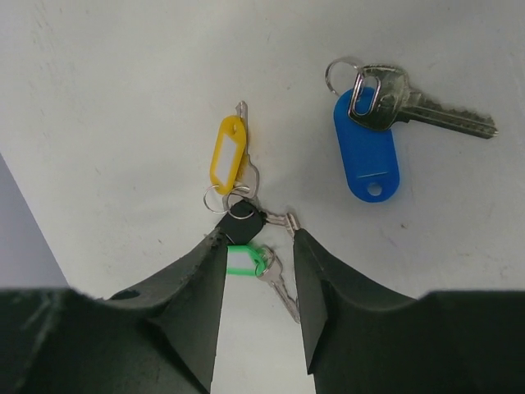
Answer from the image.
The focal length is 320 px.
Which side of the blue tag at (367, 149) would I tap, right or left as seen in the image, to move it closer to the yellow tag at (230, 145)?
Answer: Right
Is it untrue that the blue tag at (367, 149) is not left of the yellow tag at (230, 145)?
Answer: No
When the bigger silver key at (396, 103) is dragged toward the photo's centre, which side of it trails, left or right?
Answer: Right
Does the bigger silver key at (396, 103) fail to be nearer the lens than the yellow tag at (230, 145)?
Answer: No
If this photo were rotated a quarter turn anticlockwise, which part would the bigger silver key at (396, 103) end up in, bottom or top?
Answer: Top
